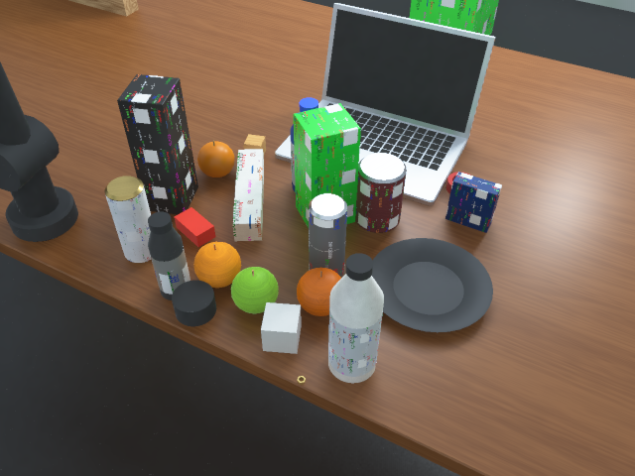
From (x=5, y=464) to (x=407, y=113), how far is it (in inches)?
55.35

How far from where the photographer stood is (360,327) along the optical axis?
27.71 inches

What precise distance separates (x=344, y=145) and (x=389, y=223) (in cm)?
15.9

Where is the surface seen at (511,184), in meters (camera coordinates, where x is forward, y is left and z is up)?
(1.070, -0.339, 0.093)

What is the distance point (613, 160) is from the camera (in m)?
1.121

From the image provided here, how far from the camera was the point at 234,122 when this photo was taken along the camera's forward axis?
1204 millimetres

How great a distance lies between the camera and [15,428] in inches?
67.89

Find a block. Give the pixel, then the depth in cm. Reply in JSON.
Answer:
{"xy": [194, 226], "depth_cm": 95.7}

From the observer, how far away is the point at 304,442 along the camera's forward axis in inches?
66.84

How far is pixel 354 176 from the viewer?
93.0 cm

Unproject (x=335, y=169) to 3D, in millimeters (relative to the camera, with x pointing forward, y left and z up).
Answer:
(905, -27, 102)

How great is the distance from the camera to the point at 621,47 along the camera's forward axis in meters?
3.335

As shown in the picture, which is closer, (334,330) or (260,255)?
(334,330)

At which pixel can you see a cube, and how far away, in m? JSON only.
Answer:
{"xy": [281, 327], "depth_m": 0.791}

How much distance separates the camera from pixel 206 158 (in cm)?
104.0

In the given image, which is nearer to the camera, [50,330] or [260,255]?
[260,255]

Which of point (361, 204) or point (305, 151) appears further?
point (361, 204)

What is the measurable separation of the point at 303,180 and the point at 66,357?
1297 mm

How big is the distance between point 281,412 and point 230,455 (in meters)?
0.187
